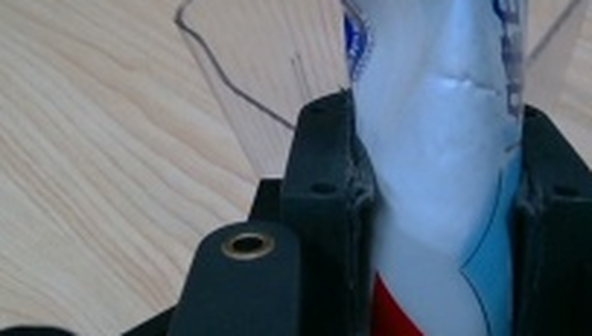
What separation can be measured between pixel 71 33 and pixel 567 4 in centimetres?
29.2

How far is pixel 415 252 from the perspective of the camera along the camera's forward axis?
7.7 centimetres

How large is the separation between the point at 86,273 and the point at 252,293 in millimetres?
243

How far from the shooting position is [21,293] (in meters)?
0.291

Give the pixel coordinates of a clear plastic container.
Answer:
(252, 51)

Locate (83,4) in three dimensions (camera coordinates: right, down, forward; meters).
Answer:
(-0.129, -0.100, 0.397)

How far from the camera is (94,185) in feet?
1.040

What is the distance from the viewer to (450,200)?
75mm

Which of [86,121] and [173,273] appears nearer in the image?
[173,273]

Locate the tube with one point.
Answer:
(435, 112)

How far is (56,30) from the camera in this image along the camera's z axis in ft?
1.268

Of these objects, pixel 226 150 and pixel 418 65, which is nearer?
pixel 418 65

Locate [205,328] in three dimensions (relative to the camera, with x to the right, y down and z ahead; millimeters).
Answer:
(-8, 15, 62)

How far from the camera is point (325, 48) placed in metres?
0.280

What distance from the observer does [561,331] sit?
0.078m

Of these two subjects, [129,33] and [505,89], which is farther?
[129,33]

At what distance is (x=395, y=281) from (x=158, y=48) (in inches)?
12.14

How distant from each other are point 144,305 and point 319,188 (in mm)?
215

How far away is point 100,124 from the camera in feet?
1.111
